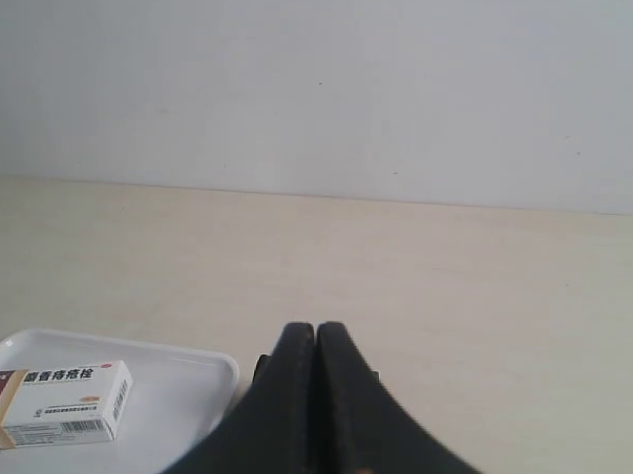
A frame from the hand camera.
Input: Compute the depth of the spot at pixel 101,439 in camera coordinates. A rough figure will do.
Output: approximately 43 centimeters
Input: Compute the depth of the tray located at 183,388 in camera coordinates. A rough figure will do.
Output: approximately 47 centimeters
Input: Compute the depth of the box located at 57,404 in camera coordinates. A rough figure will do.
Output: approximately 43 centimeters
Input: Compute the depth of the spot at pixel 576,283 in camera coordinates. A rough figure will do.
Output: approximately 54 centimeters
